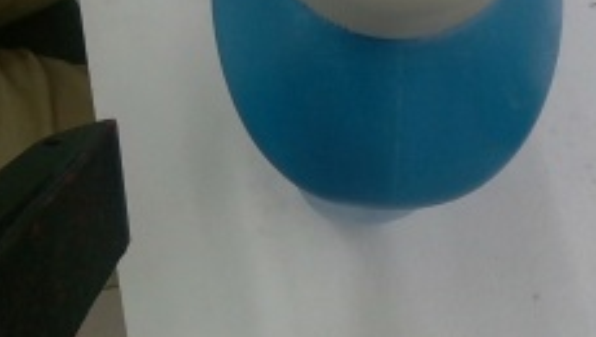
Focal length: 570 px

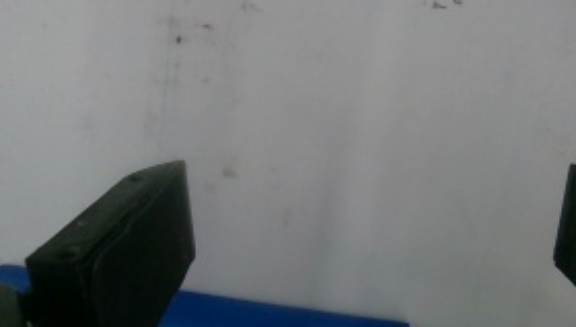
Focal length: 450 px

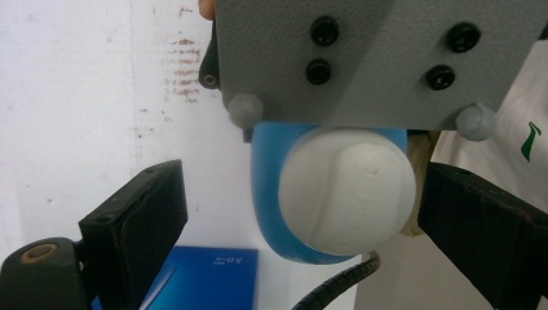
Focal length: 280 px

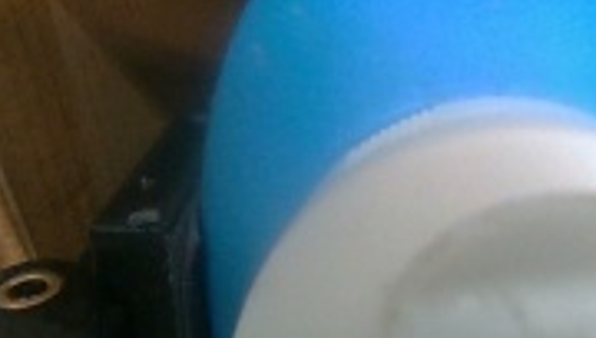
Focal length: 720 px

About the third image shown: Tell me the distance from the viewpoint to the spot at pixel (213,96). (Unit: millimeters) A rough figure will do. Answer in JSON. {"estimate_mm": 331}
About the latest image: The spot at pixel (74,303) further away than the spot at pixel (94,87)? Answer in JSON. {"estimate": false}
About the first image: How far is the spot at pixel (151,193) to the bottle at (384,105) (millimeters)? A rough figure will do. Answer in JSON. {"estimate_mm": 189}
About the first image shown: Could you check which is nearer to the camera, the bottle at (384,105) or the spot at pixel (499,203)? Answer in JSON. {"estimate": "bottle at (384,105)"}
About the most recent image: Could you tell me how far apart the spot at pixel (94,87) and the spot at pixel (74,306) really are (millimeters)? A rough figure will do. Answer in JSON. {"estimate_mm": 33}
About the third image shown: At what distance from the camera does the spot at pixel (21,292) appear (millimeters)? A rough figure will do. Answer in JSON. {"estimate_mm": 52}
